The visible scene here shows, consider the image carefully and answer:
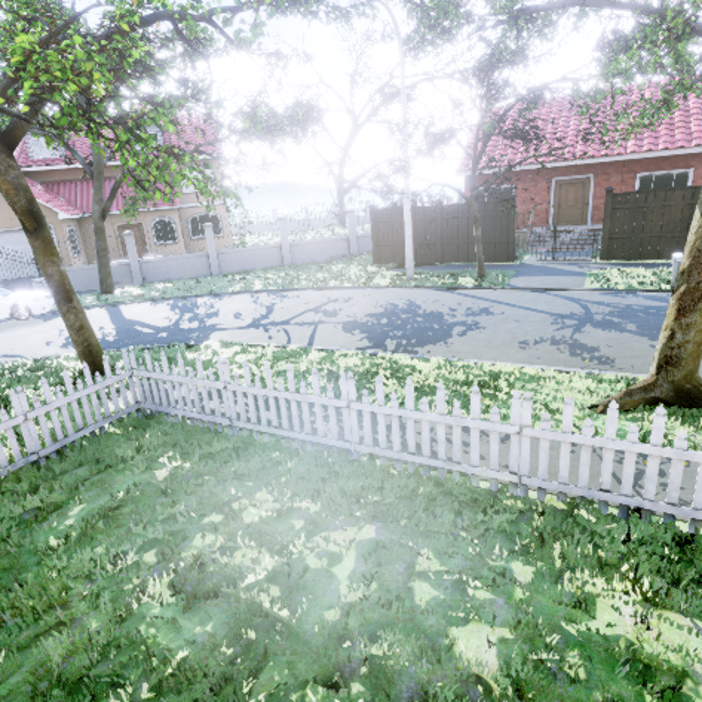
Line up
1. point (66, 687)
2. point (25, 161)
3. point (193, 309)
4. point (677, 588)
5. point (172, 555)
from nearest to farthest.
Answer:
point (66, 687) < point (677, 588) < point (172, 555) < point (193, 309) < point (25, 161)

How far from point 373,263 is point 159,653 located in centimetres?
1967

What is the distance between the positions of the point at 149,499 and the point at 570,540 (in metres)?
4.45

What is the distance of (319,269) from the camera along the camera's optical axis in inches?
891

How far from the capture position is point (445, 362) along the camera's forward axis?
9271 millimetres

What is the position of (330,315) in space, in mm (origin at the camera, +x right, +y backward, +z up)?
(-648, -14104, 1060)

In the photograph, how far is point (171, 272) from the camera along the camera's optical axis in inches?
911

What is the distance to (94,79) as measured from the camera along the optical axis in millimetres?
5744

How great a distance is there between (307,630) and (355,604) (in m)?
0.42

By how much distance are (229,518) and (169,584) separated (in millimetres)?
936

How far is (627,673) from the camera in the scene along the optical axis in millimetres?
3219

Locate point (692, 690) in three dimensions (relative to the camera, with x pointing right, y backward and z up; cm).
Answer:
(215, -309, -215)

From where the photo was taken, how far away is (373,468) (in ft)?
18.8

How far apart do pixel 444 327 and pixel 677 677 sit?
9.26 metres

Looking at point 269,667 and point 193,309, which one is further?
point 193,309

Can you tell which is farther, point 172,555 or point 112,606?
point 172,555

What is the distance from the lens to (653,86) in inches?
922

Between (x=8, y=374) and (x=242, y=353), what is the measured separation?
5.09m

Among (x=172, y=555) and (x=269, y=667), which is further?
(x=172, y=555)

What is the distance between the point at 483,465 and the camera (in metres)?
5.82

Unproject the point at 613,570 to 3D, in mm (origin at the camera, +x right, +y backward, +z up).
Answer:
(2106, -3905, -1768)

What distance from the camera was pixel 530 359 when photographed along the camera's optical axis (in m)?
9.46

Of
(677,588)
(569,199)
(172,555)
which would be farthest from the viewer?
(569,199)
